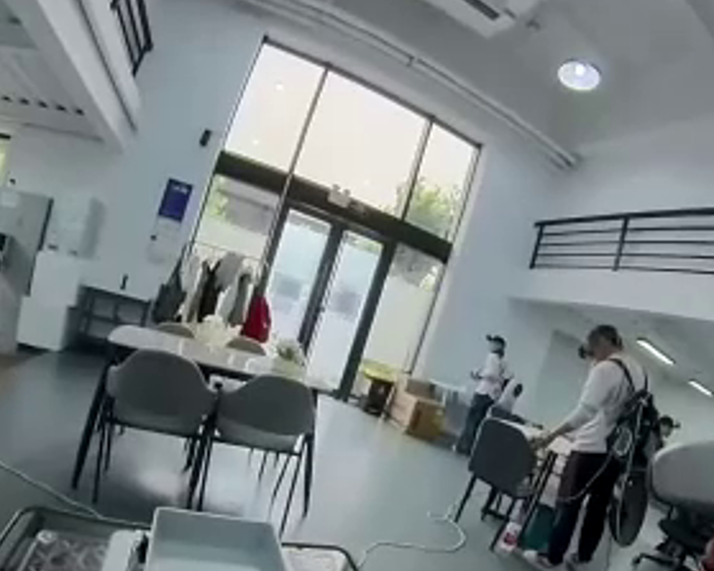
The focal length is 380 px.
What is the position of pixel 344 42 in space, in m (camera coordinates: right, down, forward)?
(-0.132, -3.393, 5.213)

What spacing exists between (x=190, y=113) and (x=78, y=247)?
6.852ft

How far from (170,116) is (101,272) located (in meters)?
2.06

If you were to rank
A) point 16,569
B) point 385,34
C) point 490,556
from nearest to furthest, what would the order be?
point 16,569 < point 490,556 < point 385,34

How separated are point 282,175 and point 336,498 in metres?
4.10

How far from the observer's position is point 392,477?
2942 millimetres

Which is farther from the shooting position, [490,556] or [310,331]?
[310,331]

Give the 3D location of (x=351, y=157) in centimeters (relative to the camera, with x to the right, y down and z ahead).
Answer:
(-5.9, -178.8, 547.7)

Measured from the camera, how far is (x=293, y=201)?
5.16 meters

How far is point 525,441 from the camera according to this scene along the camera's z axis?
210.9 cm

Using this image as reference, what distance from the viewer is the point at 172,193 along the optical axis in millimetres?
4423

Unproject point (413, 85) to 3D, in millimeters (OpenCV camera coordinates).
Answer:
(814, -2880, 5523)

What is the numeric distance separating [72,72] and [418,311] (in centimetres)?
493.5

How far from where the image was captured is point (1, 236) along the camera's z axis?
3.30 m

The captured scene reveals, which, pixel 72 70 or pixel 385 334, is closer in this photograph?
pixel 72 70

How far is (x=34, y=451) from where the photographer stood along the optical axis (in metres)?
1.54

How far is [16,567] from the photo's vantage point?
0.33 m

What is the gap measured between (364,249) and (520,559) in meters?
4.32

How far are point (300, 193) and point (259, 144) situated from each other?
823mm

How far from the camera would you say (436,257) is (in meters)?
5.89

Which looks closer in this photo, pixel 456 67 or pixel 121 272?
pixel 121 272

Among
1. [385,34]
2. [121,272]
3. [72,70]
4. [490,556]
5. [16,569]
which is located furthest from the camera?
[385,34]

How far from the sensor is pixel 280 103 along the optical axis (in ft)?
16.79
